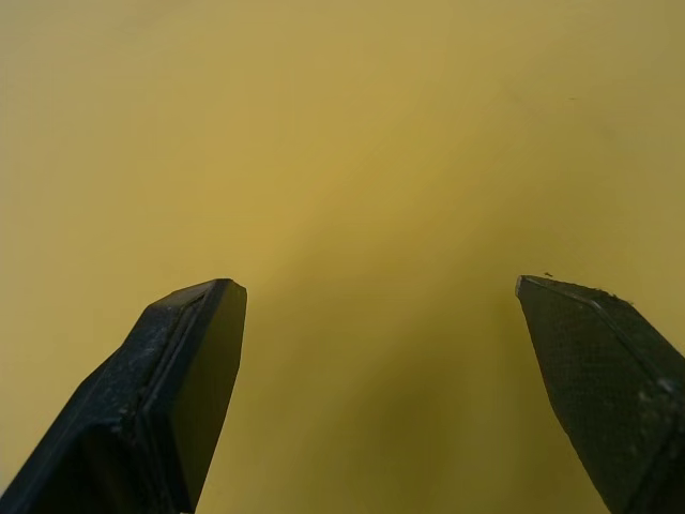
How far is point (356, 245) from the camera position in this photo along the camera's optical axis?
0.121 metres

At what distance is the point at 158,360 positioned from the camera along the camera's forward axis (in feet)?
0.208

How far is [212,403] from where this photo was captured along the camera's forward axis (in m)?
0.075

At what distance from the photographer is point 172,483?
61 mm

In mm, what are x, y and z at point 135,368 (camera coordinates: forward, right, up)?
(62, -30, -17)

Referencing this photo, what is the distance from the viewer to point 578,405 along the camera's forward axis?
7.7 cm

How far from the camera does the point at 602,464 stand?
0.070 m

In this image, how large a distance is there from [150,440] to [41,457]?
0.013 meters

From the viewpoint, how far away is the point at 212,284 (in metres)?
0.083

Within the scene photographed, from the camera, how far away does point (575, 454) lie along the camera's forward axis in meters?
0.080

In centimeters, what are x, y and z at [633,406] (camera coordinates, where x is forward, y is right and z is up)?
(6.3, 4.4, -2.3)

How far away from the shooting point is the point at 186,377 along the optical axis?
2.49 inches

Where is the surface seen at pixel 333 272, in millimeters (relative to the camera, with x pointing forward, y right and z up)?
(117, -2, -4)

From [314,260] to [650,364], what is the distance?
81 millimetres

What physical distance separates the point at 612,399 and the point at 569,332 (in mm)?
15
